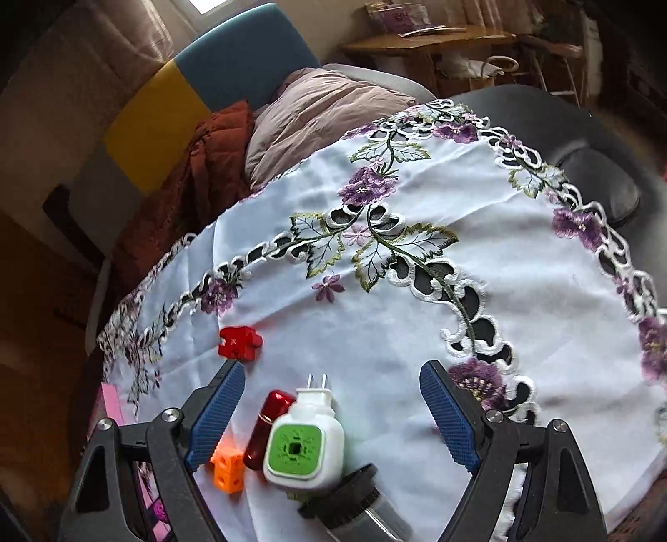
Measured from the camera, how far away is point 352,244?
0.239 m

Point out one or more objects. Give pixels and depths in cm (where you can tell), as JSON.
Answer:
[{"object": "red puzzle block", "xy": [240, 342], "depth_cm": 22.6}, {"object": "black-lidded jar", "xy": [354, 496], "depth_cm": 10.9}, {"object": "mauve pillow", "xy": [317, 113], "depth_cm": 39.3}, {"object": "white cloth", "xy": [375, 334], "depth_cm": 19.4}, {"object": "wooden desk", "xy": [425, 42]}, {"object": "red capsule", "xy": [267, 430]}]

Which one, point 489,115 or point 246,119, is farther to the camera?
point 246,119

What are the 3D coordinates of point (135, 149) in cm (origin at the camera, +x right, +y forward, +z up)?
(-66.2, 57.0, 47.9)

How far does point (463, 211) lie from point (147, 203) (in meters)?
0.872

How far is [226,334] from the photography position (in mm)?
237

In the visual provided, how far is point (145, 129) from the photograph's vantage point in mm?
542

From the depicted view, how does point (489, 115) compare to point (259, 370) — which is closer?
point (259, 370)

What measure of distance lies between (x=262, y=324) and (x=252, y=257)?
0.291 ft

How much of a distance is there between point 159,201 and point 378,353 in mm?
762

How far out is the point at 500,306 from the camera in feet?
0.523

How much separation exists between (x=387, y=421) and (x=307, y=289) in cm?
13.5

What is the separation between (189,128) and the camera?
59.9 centimetres

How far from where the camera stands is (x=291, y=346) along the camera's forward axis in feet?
0.719

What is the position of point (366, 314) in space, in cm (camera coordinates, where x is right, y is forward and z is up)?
(2.7, 20.4, -1.8)

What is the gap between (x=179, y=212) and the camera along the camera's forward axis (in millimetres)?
525

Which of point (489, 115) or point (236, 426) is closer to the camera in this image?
point (236, 426)

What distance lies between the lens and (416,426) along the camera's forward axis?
0.492 feet
